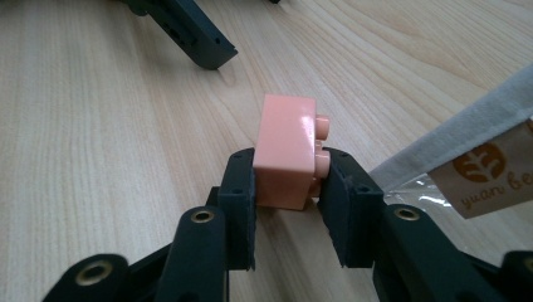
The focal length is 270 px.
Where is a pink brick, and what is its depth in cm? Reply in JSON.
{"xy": [288, 147], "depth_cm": 8.4}
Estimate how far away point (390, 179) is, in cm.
10.3
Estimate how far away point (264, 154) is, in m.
0.083
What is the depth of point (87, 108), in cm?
13.7
